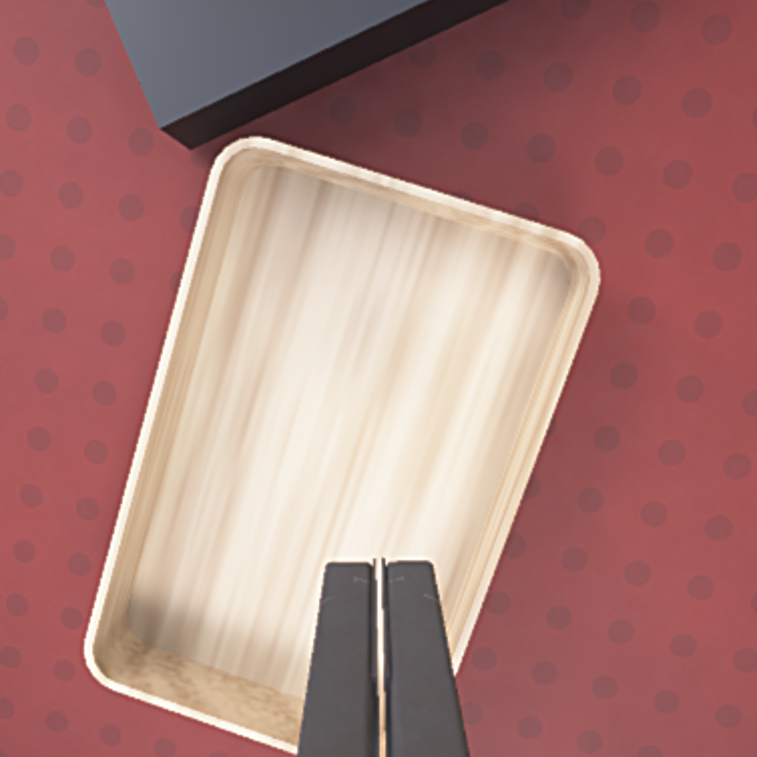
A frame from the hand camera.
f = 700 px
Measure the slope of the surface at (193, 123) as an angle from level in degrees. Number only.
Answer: 89
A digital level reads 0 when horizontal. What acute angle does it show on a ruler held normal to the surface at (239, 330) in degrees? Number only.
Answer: 90
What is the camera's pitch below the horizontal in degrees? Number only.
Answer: 84
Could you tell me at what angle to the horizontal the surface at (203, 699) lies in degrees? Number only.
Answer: 90
